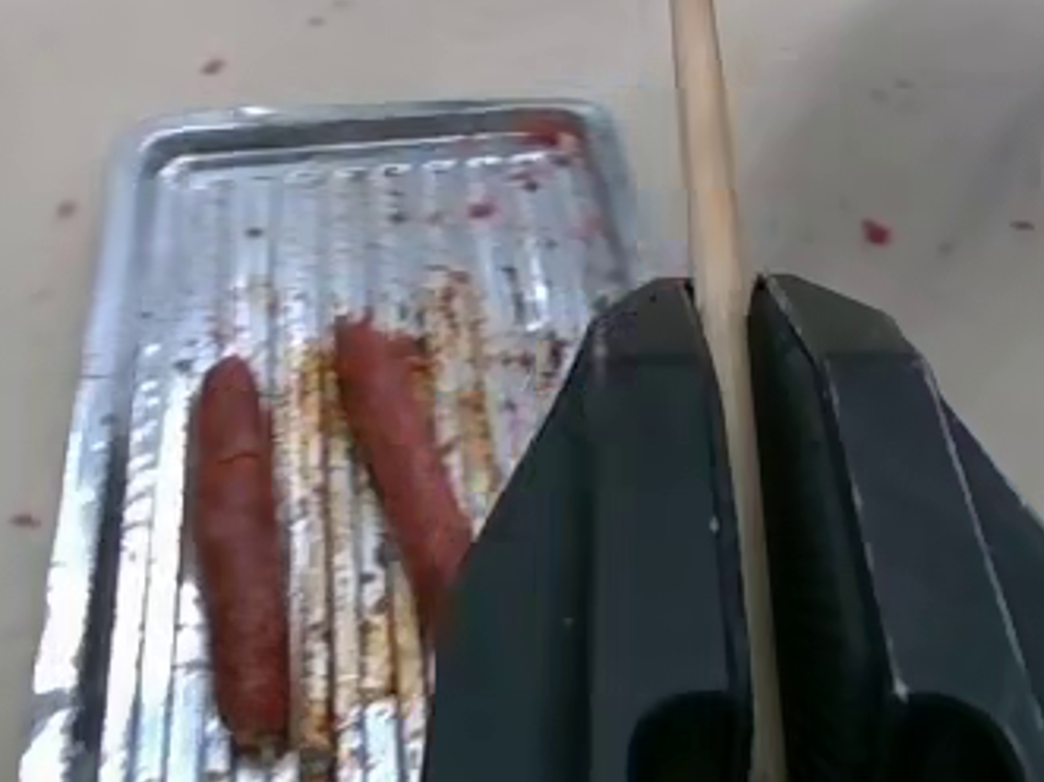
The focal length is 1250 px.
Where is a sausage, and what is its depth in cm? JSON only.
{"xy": [234, 509], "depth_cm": 25.7}
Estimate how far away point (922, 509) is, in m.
0.067
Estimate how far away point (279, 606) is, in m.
0.246
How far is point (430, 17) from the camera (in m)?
0.423
